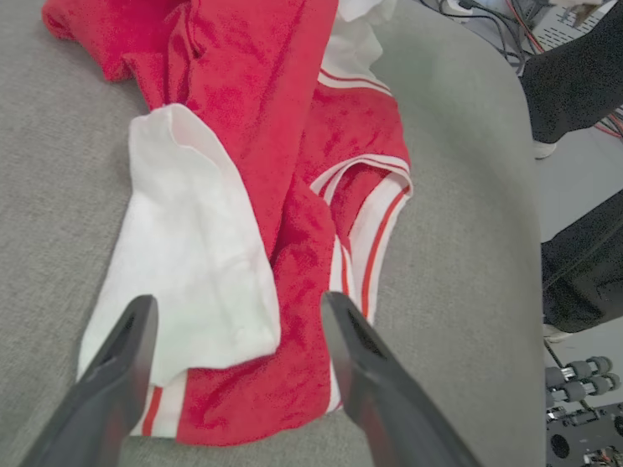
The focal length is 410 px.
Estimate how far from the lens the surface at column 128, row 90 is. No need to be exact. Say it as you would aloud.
eleven inches
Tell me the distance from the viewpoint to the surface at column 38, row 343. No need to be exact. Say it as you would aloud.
seven inches
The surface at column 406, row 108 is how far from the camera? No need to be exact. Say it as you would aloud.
fifteen inches
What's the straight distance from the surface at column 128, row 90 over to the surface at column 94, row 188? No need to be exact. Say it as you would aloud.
three inches
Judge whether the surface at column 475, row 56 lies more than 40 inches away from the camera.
no
